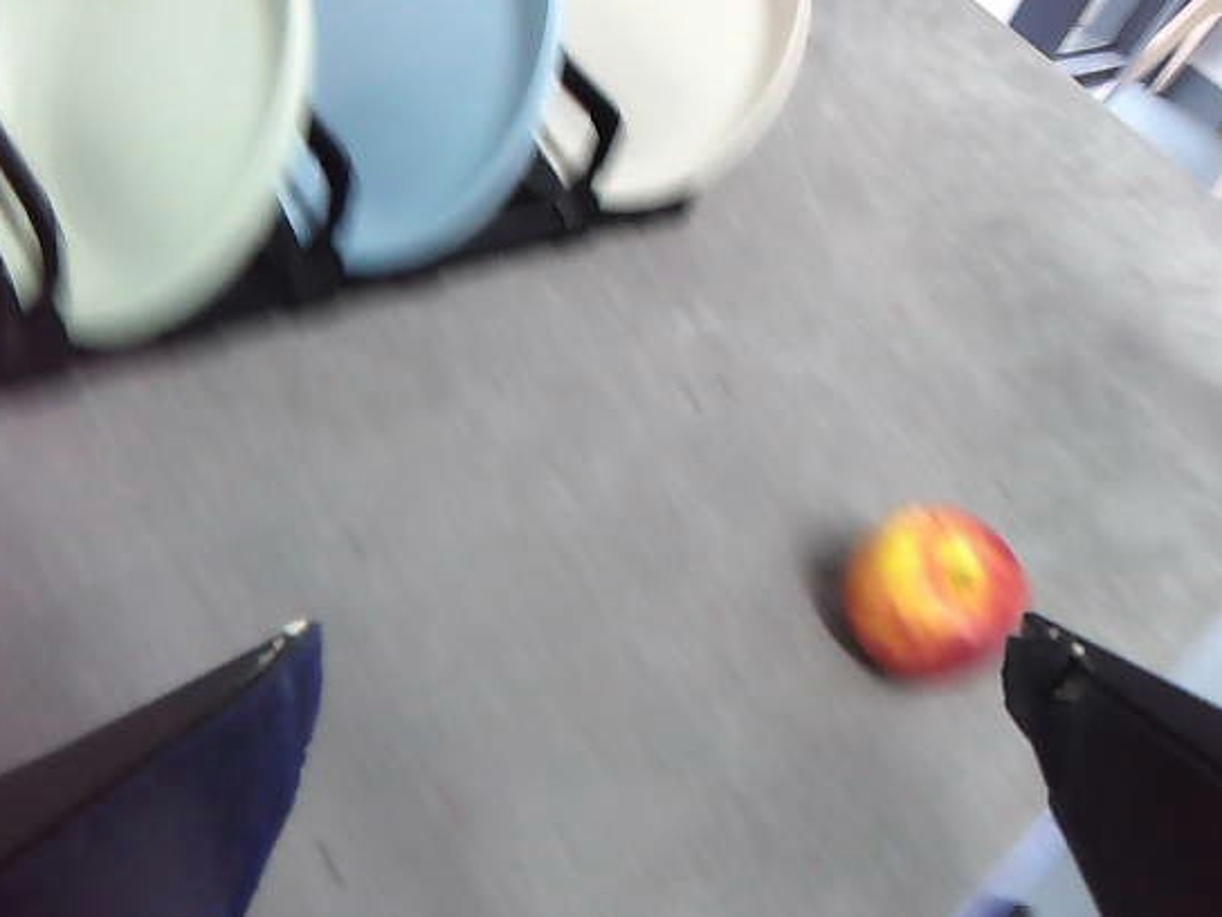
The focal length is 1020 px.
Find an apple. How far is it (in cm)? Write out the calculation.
Pixel: (937, 589)
Edges: (863, 658), (992, 529)
Apparent size = sqrt((992 - 863)**2 + (658 - 529)**2) = 182 px
True size ~ 7.9 cm
Distance from the camera = focal length * true size / apparent size = 1020 * 7.9 / 182 = 44.3 cm
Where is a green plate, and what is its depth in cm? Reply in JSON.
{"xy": [140, 111], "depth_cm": 41.9}
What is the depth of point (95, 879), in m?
0.087
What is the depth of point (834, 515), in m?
0.514
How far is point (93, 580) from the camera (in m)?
0.368
